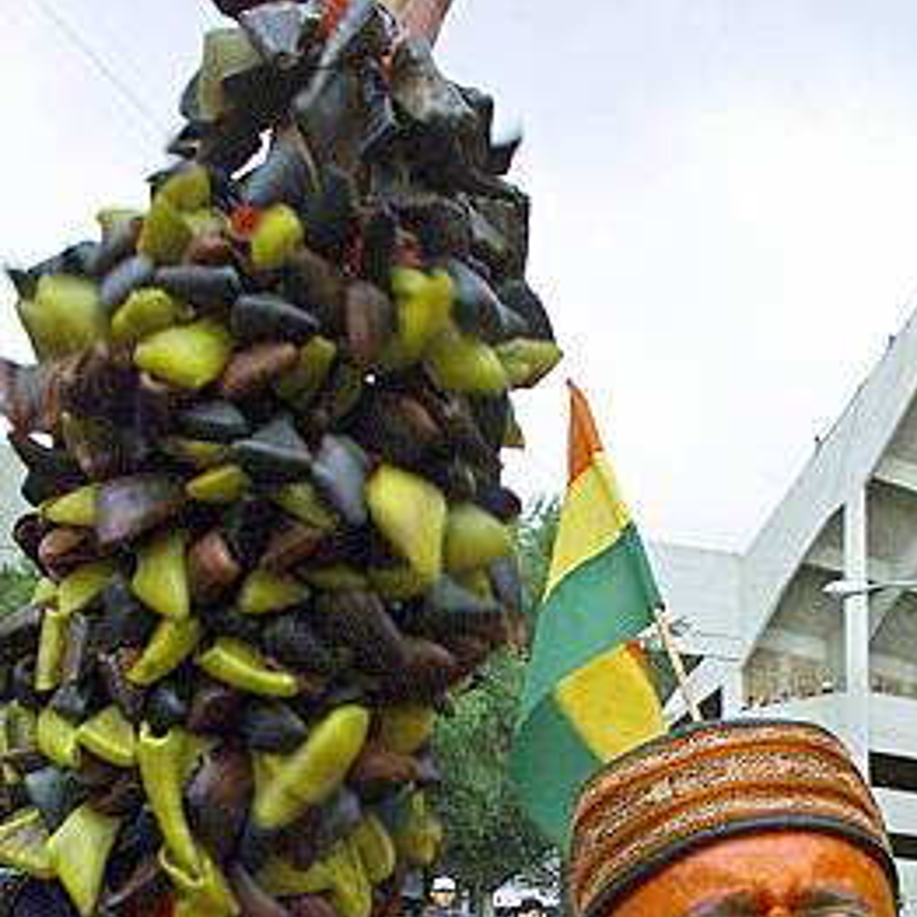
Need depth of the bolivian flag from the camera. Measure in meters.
3.88m.

